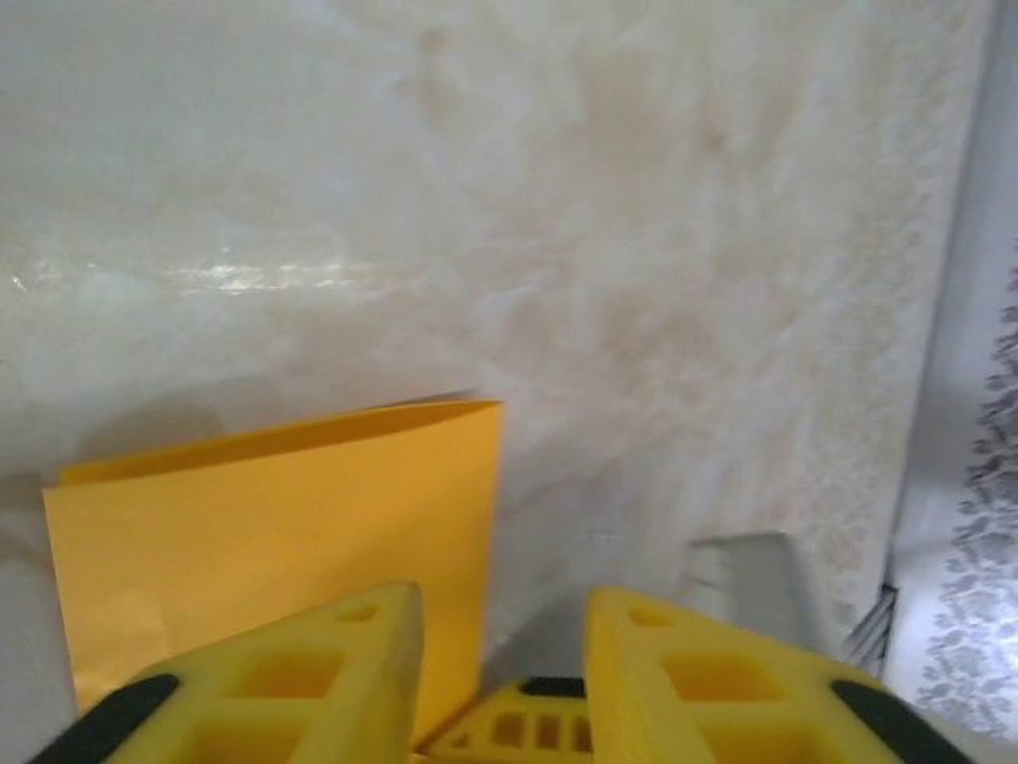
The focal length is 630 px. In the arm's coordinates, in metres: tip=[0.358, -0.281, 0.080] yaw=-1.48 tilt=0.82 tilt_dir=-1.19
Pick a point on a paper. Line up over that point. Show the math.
Paper: pixel (193, 545)
Where the gripper would land: (300, 496)
Gap right in the image ≈ -0.022 m
Gap up in the image ≈ -0.004 m
Image right, in the arm's axes = (cos(yaw), sin(yaw)) = (cos(-1.48), sin(-1.48)) = (0.091, -0.996)
Image up, in the arm's axes = (-sin(yaw), cos(yaw)) = (0.996, 0.091)
Move = gap right * image right + gap up * image up = -0.022 * (0.091, -0.996) + (-0.004) * (0.996, 0.091) = (-0.006, 0.022) m
Goal = tip + move = (0.358, -0.281) + (-0.006, 0.022) = (0.352, -0.259) m
Distance to move = sqrt((-0.006)^2 + 0.022^2) = 0.023 m
Lined up to begin with (within 0.02 m)? 0.023 >= 0.02, so no
